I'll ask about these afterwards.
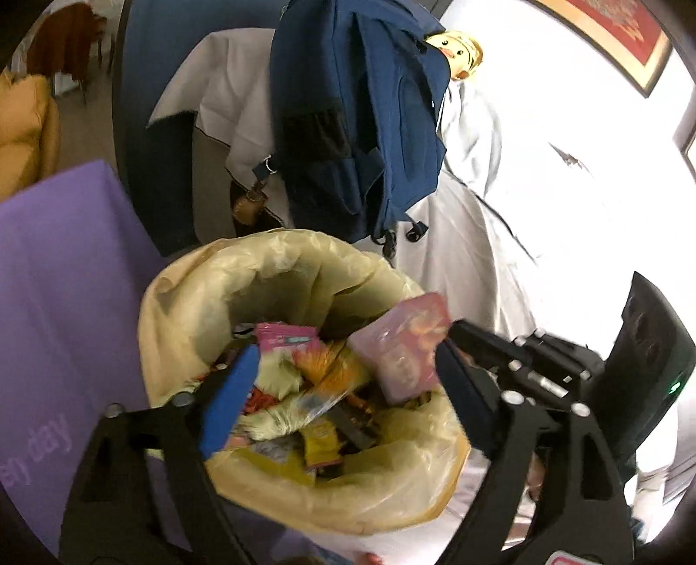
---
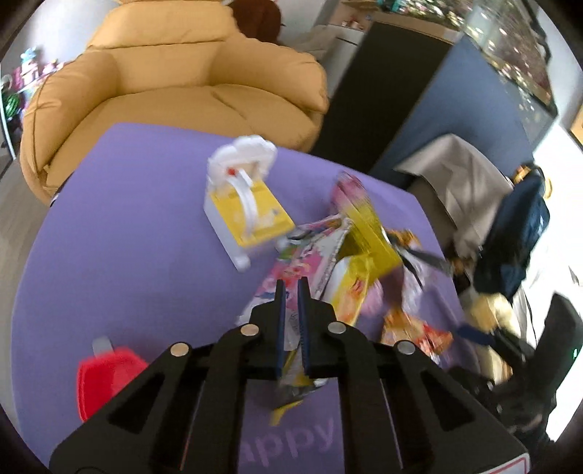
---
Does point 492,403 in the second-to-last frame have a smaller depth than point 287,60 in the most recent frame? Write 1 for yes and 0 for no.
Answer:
1
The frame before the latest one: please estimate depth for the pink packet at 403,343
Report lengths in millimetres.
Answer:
~172 millimeters
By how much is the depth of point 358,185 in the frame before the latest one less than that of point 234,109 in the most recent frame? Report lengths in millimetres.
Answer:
163 millimeters
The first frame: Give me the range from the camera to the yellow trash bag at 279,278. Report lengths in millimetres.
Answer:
~237 millimeters
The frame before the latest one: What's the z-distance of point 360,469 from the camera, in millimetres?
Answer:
~160 millimeters
